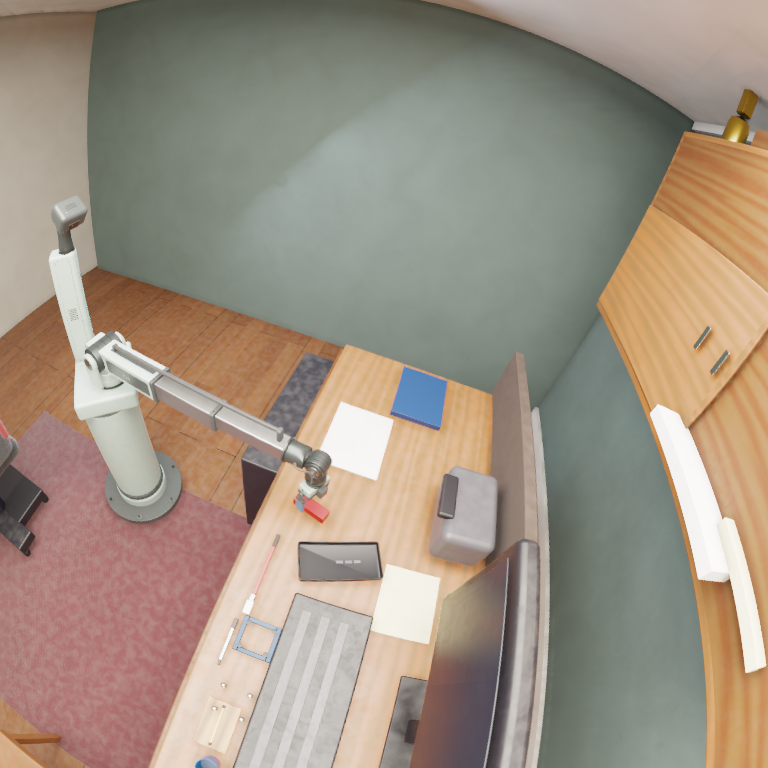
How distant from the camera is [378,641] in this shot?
1022 millimetres

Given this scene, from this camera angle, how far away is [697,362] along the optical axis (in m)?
0.840

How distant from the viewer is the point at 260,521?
1.227m

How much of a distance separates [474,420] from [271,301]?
79.96 inches

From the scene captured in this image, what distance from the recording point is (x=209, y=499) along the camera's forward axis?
195.2 centimetres

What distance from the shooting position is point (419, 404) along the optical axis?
1.807 meters

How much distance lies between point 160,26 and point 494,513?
12.349 feet

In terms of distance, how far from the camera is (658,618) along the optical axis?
105.9 centimetres

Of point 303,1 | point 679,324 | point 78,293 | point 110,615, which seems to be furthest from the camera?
point 303,1

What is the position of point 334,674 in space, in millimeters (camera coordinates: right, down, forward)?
(-143, 842, 890)

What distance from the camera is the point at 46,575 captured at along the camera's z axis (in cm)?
128.0

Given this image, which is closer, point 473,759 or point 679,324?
point 473,759

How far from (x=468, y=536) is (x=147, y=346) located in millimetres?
2715

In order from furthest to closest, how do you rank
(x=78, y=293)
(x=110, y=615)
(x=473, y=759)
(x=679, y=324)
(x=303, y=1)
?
(x=303, y=1) > (x=110, y=615) > (x=78, y=293) > (x=679, y=324) > (x=473, y=759)

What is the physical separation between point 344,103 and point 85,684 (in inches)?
137.51

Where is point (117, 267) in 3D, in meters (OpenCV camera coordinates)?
(-2.725, -1.191, 3.161)

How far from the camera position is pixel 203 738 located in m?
0.653

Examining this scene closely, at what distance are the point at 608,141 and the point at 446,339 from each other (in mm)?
1878

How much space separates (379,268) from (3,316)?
3.366 meters

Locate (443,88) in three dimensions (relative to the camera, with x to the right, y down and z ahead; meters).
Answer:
(0.354, -1.760, 1.806)

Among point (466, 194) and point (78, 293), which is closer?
point (78, 293)

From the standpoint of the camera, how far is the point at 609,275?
2.296 m

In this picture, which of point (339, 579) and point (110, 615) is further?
point (110, 615)
